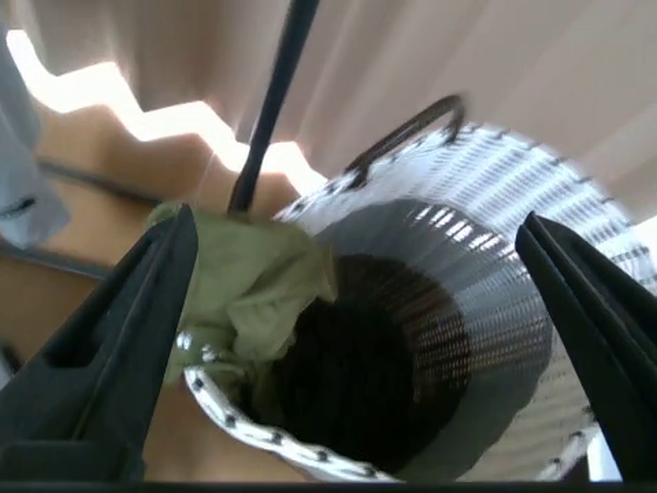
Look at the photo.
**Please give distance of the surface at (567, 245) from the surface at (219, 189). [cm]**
Measured in 3D, the distance from the surface at (567, 245) to the surface at (219, 189) is 72.2 centimeters.

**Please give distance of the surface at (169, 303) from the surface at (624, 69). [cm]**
Measured in 3D, the distance from the surface at (169, 303) to the surface at (624, 69) is 65.5 centimeters.

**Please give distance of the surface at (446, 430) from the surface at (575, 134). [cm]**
Measured in 3D, the distance from the surface at (446, 430) to the surface at (575, 134) is 48.5 centimeters.

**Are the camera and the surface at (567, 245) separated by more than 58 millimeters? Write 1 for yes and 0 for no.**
1

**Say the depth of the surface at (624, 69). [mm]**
The distance between the lens and the surface at (624, 69) is 561 millimeters.

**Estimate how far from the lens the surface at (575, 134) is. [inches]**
The surface at (575, 134) lies at roughly 26.3 inches from the camera.

